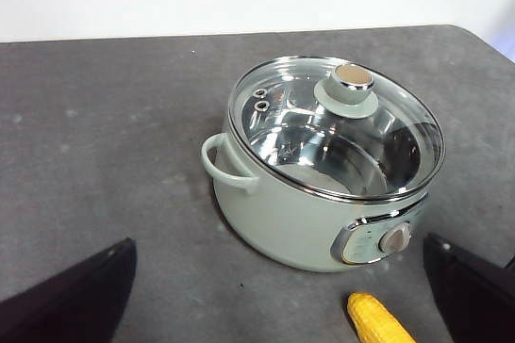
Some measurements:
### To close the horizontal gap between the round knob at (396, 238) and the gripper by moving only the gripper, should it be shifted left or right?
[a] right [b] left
[a]

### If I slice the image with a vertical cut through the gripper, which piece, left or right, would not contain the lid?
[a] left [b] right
[a]

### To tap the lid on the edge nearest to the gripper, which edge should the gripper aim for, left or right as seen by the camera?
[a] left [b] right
[a]

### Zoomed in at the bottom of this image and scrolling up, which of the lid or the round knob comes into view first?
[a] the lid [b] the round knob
[b]

